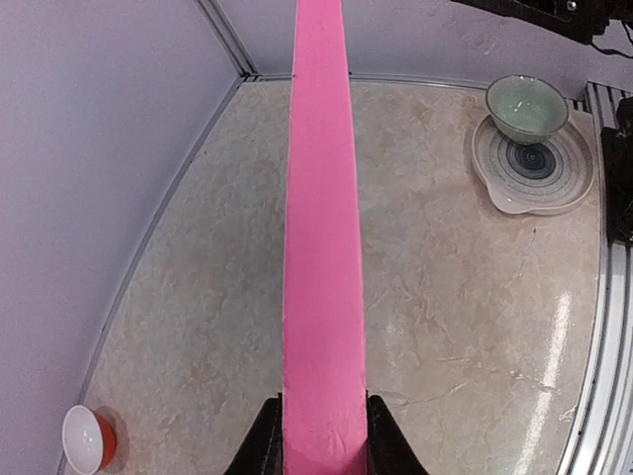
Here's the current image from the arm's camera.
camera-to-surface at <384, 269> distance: 436 mm
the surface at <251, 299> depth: 477 mm
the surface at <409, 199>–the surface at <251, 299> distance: 259 mm
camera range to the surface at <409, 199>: 467 mm
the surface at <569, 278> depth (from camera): 349 mm
